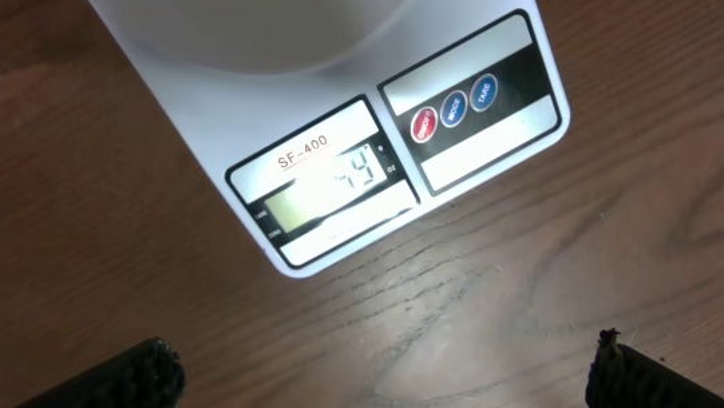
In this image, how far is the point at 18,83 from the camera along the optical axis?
0.633ft

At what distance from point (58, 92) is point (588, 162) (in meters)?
0.247

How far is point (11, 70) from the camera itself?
0.191 meters

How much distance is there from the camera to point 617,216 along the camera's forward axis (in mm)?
221

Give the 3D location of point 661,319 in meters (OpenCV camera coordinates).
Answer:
(0.175, 0.067, 0.239)

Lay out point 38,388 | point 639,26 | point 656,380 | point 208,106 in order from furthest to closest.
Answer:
1. point 38,388
2. point 639,26
3. point 208,106
4. point 656,380

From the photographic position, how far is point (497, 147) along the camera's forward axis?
0.192m

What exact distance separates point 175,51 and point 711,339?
12.56 inches

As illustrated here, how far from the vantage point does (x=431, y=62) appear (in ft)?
0.578

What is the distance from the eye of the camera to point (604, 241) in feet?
0.737

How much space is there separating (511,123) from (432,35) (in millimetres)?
52

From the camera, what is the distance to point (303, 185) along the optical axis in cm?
18.9

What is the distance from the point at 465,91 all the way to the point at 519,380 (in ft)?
0.557

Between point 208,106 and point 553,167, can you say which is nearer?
point 208,106

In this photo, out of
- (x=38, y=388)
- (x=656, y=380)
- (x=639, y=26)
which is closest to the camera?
(x=656, y=380)

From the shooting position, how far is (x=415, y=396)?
0.800 ft

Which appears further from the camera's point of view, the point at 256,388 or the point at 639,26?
the point at 256,388

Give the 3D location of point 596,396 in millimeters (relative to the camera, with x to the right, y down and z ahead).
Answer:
(53, 44, 94)

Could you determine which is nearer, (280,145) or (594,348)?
(280,145)

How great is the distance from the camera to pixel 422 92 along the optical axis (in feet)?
0.591

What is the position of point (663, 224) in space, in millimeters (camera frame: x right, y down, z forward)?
(163, 11, 224)

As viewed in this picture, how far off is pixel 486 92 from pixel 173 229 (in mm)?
157

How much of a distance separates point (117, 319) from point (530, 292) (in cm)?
21.5
